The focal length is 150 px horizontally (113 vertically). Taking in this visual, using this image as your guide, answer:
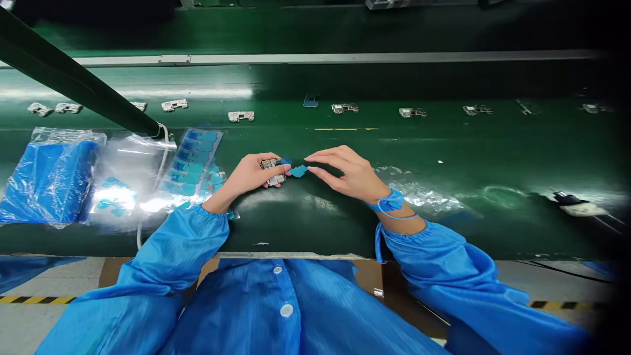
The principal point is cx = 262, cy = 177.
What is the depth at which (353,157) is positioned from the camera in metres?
0.258

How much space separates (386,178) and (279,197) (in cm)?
25.4

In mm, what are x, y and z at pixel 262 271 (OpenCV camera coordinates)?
(1, 266, 327)

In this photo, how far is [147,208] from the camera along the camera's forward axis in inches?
13.03

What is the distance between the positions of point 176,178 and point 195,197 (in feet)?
0.250

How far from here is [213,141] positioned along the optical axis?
379 millimetres

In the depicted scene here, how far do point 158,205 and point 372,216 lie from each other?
1.494 feet

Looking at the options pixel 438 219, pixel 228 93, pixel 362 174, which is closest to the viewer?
pixel 362 174

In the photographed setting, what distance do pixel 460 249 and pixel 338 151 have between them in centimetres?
28.3

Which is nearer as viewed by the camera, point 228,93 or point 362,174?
point 362,174

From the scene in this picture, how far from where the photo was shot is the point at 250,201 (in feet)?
1.123

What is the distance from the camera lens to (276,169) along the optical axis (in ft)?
0.938

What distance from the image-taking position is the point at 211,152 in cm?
37.4

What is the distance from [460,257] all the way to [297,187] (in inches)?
11.44

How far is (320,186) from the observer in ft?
1.103

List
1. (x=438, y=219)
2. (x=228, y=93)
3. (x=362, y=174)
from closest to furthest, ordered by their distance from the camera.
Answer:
(x=362, y=174)
(x=438, y=219)
(x=228, y=93)

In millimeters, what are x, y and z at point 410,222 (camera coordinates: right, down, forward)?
(245, 100, 254)

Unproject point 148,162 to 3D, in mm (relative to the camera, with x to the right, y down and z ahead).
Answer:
(-269, -46, 366)

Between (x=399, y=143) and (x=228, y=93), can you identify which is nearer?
(x=399, y=143)

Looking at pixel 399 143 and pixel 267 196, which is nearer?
pixel 267 196

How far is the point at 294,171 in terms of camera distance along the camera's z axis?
31.4 cm

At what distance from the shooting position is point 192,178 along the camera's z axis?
357mm

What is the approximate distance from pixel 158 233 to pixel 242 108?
1.364 ft
